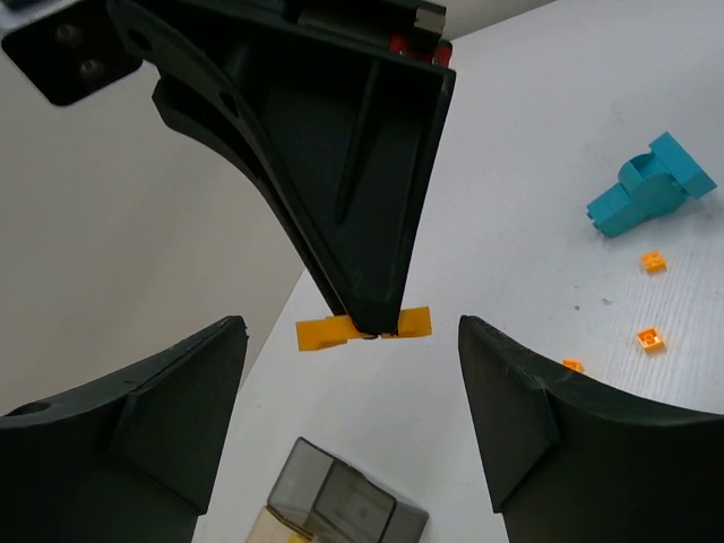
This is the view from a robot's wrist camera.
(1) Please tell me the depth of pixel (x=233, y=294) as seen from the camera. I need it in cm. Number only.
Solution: 71.3
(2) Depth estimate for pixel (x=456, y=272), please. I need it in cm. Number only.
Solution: 57.3
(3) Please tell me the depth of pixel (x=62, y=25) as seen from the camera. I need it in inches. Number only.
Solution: 6.0
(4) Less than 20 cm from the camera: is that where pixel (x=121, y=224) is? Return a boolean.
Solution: False
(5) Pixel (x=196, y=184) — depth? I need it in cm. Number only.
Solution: 65.6
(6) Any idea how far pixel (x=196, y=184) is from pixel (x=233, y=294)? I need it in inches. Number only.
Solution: 7.1
